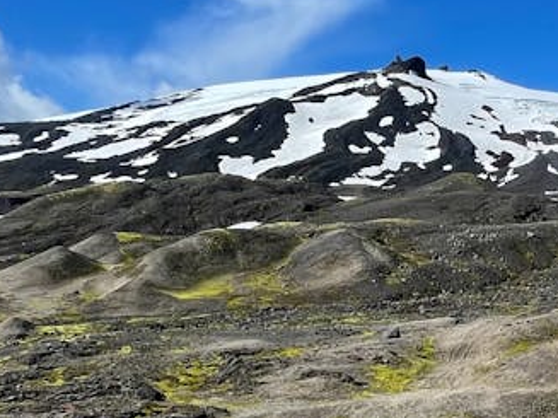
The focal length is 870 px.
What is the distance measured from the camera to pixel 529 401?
4792 centimetres

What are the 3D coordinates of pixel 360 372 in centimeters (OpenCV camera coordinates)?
(571, 1143, 5972)

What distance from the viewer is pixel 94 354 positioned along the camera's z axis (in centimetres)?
7689

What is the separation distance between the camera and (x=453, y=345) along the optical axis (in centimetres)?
6221

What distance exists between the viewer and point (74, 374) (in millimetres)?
69064

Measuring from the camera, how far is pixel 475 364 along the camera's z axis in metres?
56.6

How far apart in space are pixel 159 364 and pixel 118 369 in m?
3.03

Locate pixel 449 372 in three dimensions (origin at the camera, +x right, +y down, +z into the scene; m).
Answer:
(11.51, 11.10, 57.21)

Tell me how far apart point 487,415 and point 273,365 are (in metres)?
21.7

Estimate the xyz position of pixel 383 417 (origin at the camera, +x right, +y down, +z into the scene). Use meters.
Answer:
(5.96, 11.98, 48.91)

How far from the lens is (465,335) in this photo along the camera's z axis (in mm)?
62914

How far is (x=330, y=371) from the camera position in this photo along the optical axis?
60.7m

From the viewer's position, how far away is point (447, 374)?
57.1m

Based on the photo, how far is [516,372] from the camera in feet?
172
